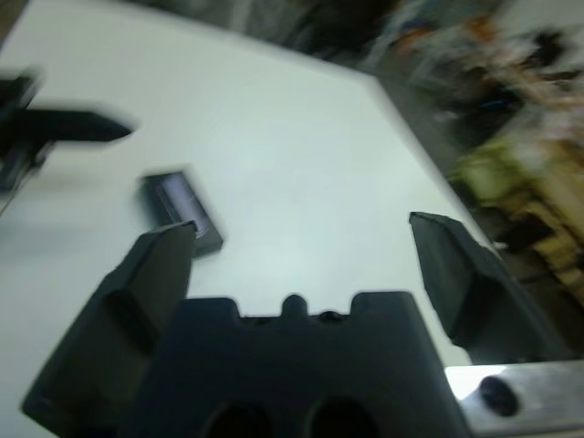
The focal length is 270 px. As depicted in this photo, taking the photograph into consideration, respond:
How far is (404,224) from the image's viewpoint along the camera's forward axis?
49.1 centimetres

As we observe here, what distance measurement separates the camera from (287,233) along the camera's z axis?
0.374m

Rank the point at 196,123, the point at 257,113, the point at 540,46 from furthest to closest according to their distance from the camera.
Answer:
the point at 540,46
the point at 257,113
the point at 196,123

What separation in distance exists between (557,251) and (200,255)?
2674 mm

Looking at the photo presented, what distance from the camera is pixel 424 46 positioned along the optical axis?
3.789 m

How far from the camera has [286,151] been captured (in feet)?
1.568

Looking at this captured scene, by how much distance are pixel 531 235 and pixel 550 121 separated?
938mm

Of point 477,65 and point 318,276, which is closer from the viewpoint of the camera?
point 318,276

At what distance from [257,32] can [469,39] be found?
257.2 centimetres

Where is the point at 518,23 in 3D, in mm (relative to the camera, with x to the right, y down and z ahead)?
(2747, -2670, 3287)

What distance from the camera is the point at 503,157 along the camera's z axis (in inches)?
79.98

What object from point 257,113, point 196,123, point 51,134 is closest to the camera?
point 51,134

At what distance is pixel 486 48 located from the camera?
3.071 m

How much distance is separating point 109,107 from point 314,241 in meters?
0.345

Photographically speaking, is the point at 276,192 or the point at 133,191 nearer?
the point at 133,191

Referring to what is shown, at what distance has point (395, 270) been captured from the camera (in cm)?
41.3

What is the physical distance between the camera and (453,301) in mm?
86

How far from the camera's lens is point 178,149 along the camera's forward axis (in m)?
0.383

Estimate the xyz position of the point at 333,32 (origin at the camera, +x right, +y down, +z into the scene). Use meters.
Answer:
(0.242, -1.531, 2.043)

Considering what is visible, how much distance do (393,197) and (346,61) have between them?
2992 mm

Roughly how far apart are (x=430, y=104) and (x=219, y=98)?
3510 mm

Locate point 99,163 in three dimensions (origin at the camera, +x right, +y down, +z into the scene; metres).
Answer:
(-0.242, -0.084, 0.321)

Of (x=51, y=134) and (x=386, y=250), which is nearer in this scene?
(x=51, y=134)
